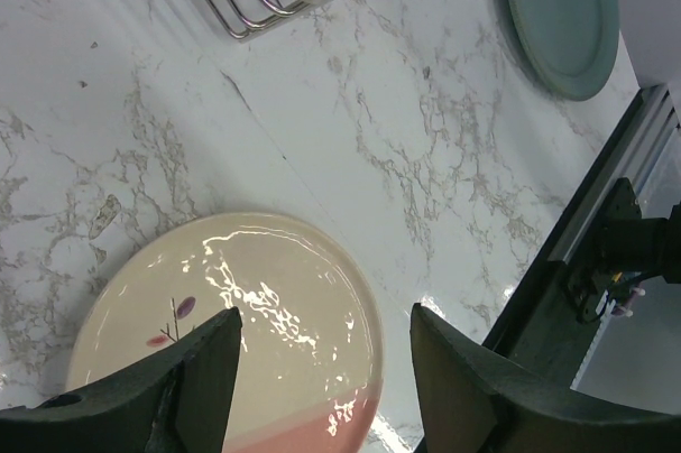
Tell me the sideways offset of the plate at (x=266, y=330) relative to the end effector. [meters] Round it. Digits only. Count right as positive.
-0.04
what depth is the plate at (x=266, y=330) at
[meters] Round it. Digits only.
0.29
